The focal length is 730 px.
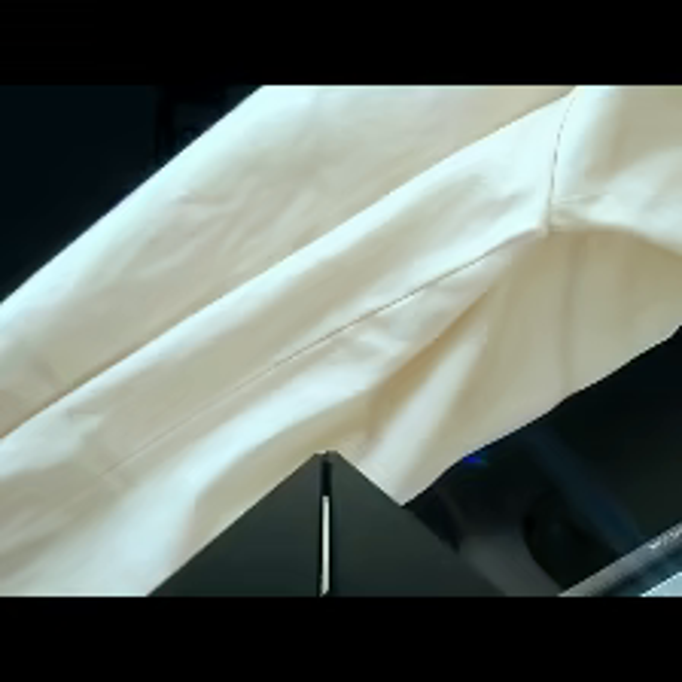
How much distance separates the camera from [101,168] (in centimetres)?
25.5

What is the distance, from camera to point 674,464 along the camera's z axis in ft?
1.125

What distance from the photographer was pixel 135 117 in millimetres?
250

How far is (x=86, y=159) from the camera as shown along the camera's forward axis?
25.3 centimetres

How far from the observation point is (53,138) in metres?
0.250

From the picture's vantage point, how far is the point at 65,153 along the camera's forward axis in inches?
9.93
